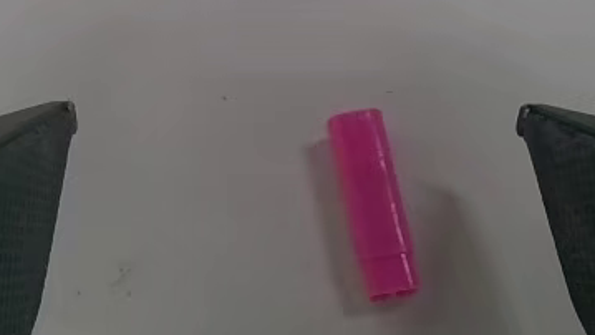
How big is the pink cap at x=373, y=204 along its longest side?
Maybe 3.2 cm.
